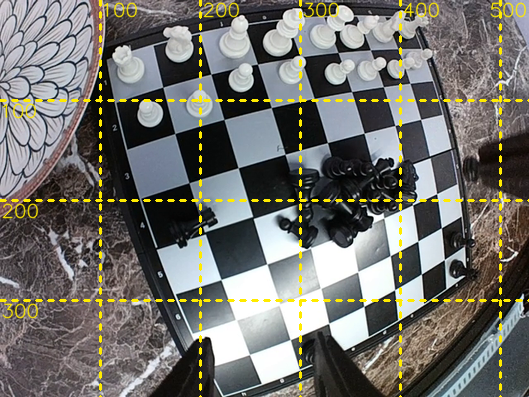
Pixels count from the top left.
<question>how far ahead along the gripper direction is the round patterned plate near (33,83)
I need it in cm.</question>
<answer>10.5</answer>
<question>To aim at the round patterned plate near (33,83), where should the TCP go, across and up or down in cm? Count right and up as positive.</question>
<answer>-16.3, 10.3</answer>
